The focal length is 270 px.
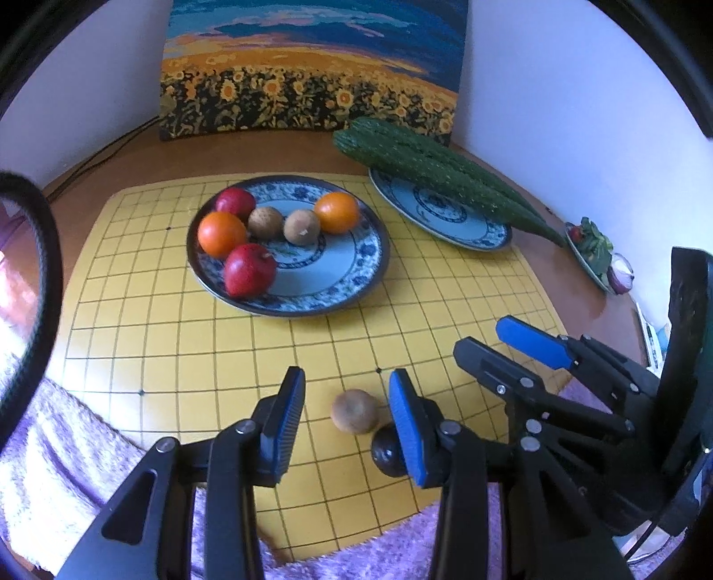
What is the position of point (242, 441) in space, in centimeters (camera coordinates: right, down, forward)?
(-2.9, 3.8, 6.6)

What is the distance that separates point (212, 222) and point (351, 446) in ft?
0.516

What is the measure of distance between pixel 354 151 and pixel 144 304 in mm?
227

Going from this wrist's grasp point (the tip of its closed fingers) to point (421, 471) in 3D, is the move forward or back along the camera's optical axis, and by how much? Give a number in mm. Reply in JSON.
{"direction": "back", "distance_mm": 66}

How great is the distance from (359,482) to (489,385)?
3.29 inches

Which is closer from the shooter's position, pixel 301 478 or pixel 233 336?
pixel 301 478

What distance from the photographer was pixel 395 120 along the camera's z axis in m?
0.373

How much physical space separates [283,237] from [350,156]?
12.3cm

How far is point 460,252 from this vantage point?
0.247 m

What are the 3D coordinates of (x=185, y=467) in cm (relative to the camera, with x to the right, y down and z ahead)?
(-4.5, 4.6, 5.8)

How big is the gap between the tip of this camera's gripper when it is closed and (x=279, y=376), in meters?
0.040

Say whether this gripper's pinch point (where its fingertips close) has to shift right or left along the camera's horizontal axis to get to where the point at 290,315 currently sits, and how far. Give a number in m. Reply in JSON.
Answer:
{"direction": "left", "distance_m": 0.030}

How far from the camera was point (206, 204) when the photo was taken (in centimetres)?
18.6

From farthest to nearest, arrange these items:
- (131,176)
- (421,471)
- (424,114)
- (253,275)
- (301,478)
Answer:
1. (424,114)
2. (131,176)
3. (253,275)
4. (301,478)
5. (421,471)

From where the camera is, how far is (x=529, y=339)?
5.83 inches

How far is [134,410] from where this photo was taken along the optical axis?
4.37 inches

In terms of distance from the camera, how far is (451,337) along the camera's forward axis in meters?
0.187

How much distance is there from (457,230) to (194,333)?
0.252 metres

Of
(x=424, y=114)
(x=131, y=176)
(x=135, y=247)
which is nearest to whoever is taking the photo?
(x=135, y=247)

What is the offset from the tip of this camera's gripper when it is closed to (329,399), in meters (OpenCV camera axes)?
(-0.009, 0.018, 0.014)

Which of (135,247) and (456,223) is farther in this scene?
(456,223)

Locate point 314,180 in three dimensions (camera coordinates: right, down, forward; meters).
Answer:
(-0.028, -0.114, 0.231)

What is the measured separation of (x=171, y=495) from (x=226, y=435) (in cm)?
2.6

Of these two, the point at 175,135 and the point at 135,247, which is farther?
the point at 175,135

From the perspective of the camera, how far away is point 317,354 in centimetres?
15.8

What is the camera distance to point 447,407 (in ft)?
0.511

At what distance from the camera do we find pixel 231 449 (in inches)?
2.42
